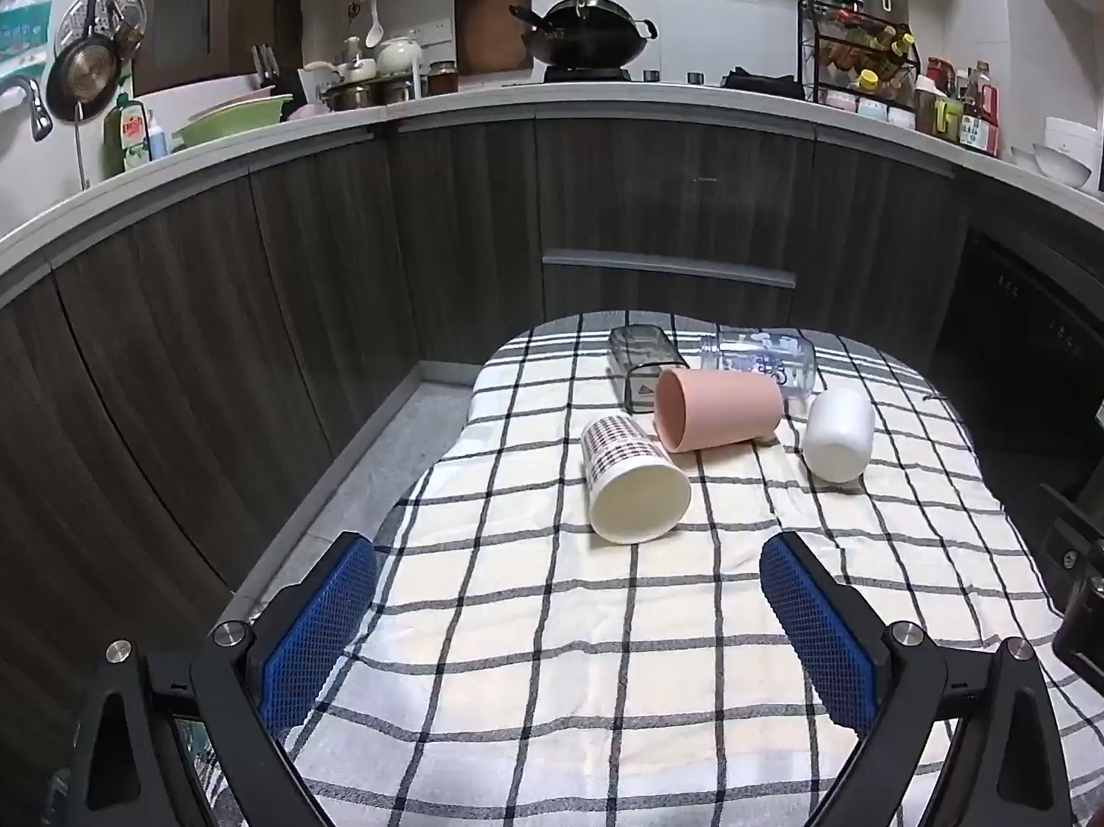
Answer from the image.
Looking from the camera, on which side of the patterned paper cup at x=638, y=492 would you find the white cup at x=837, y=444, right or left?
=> Right.
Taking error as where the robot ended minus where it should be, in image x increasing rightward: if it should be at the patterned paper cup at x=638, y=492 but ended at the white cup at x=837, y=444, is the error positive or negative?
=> Positive.
